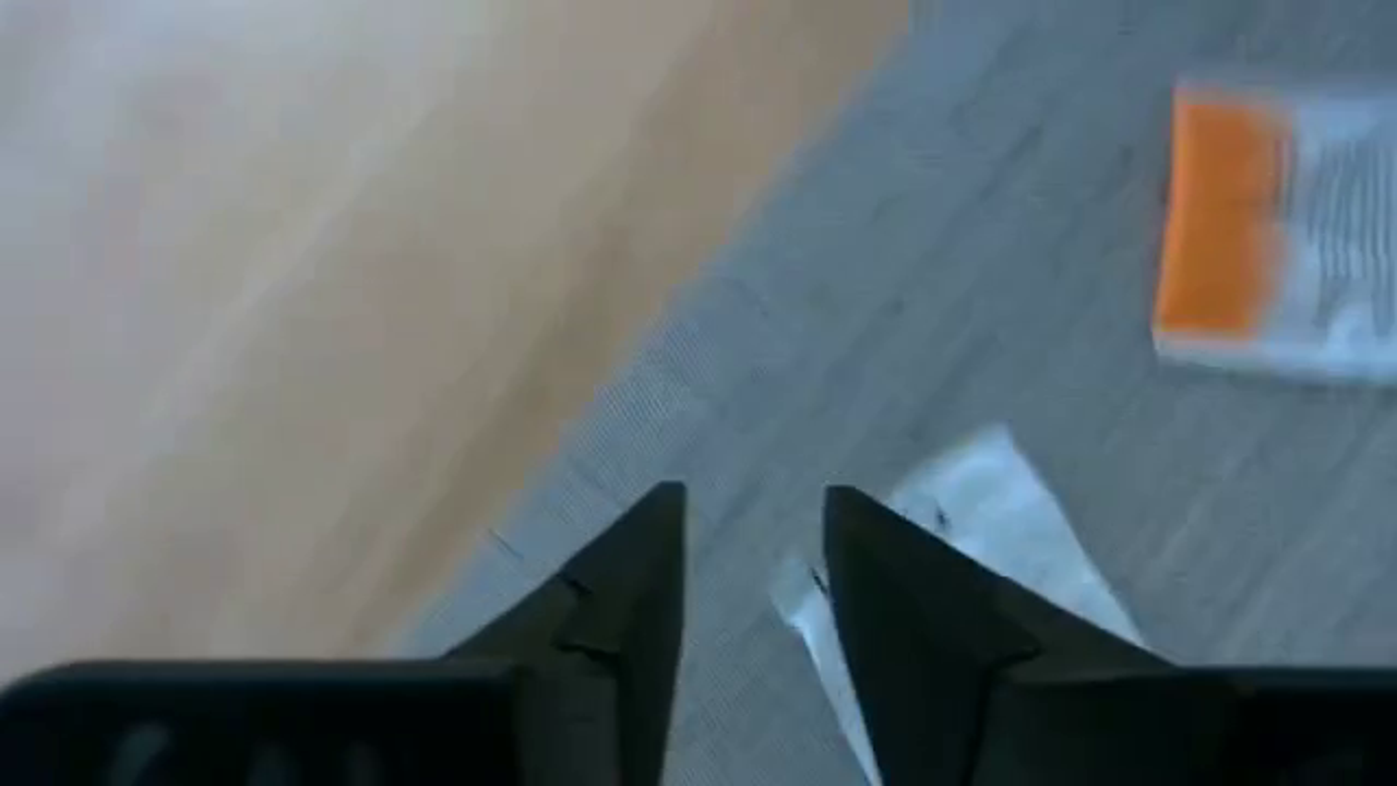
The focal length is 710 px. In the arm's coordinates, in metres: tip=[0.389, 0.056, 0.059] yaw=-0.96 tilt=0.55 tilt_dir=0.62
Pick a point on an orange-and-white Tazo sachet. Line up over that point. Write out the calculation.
Orange-and-white Tazo sachet: pixel (1278, 269)
Going straight down, the gripper lands at: (750, 528)
Gap right in the picture ≈ 0.123 m
Gap up in the picture ≈ 0.059 m
Picture right, in the arm's axes = (cos(yaw), sin(yaw)) = (cos(-0.96), sin(-0.96)) = (0.574, -0.819)
Picture up, in the arm's axes = (-sin(yaw), cos(yaw)) = (0.819, 0.574)
Move = gap right × picture right + gap up × picture up = 0.123 × (0.574, -0.819) + 0.059 × (0.819, 0.574) = (0.119, -0.067) m
Target = tip + move = (0.389, 0.056) + (0.119, -0.067) = (0.508, -0.011) m
Length of the move = √(0.119² + (-0.067)²) = 0.137 m
Lined up before moving (within 0.02 m)? 0.137 ≥ 0.02, so no
